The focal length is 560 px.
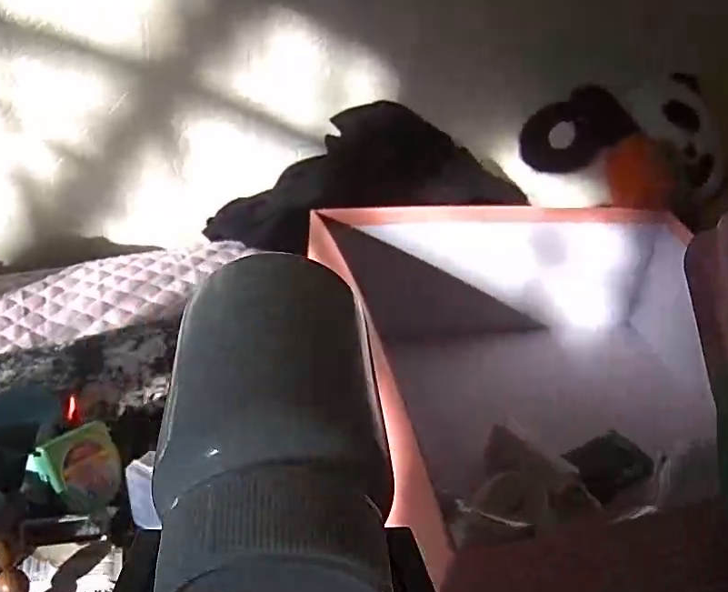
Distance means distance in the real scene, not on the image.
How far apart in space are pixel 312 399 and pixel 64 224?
720 millimetres

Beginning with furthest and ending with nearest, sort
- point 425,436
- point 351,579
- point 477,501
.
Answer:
point 425,436
point 477,501
point 351,579

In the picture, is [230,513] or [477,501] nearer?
[230,513]

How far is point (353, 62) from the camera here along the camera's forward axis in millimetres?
744

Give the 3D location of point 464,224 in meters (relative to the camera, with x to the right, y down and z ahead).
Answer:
(0.080, -0.057, 0.521)

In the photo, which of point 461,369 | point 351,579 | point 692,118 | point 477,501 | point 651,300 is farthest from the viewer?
point 692,118

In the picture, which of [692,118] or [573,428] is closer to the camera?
[573,428]

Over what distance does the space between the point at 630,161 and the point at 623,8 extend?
0.290 meters

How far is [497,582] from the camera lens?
0.265 meters

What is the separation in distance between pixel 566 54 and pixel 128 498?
75.6 centimetres

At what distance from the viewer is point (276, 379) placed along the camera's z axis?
0.100 meters

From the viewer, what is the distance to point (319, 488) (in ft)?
0.286

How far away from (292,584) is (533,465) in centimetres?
39.1

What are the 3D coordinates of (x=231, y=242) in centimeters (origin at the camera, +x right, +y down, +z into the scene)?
(-14.4, -6.0, 71.5)

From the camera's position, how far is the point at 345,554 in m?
0.080

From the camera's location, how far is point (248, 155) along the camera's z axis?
2.496 ft

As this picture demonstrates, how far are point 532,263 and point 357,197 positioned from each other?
241 millimetres

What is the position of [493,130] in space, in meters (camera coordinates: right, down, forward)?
(0.174, -0.219, 0.848)

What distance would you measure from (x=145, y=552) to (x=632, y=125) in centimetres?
75.0

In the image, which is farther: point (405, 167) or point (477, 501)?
point (405, 167)

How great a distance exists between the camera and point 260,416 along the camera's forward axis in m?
0.093

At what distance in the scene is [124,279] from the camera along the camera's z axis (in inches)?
25.12

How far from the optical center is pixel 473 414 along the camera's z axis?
503 mm
